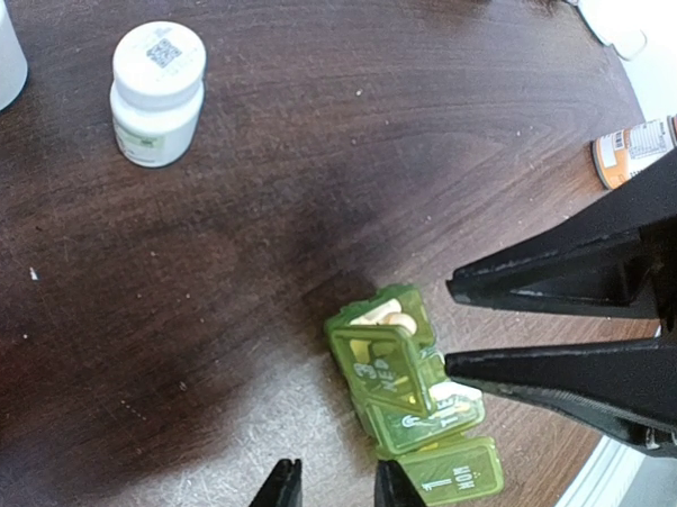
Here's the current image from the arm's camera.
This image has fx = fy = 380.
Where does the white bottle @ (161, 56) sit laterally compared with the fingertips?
Close to 1.9 in to the left.
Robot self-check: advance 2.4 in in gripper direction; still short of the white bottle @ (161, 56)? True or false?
false
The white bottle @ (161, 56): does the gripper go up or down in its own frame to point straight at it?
The gripper should go up.
